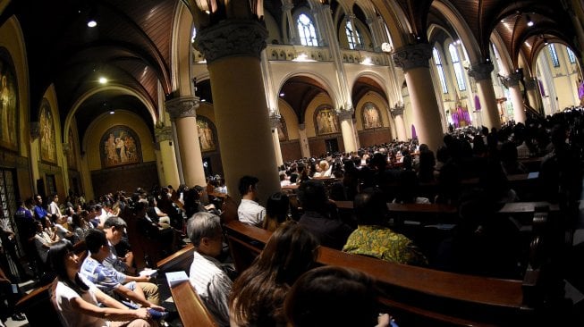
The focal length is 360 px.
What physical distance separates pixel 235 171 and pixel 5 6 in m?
6.72

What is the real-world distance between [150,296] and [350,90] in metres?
19.3

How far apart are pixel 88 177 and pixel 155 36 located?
1554 cm

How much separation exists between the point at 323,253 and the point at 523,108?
21873 mm

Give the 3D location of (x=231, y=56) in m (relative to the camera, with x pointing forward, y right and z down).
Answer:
(5.84, -0.99, -1.74)

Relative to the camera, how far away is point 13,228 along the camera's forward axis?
9.41 m

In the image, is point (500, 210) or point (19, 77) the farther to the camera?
point (19, 77)

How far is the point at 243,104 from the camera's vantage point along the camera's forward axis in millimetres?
5789

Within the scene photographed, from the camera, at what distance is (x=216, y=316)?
2.24 m

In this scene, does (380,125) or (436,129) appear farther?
(380,125)

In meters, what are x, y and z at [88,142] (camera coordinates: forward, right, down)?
(24.69, -13.97, -1.45)

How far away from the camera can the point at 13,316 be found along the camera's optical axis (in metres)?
4.77

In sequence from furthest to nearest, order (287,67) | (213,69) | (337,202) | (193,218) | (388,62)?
(388,62) > (287,67) > (213,69) > (337,202) > (193,218)

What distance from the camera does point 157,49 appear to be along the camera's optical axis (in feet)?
40.1

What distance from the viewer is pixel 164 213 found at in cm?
861

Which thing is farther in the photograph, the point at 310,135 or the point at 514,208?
the point at 310,135

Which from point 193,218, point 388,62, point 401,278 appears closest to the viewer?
point 401,278

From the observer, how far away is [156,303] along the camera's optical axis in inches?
157

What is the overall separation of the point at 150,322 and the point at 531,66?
31390 millimetres

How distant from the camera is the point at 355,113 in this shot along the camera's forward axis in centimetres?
3092

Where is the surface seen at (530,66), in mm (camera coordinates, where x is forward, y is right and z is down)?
(26312, 17519, -7119)

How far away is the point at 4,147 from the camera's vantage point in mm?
9555

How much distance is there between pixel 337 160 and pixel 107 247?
1170cm
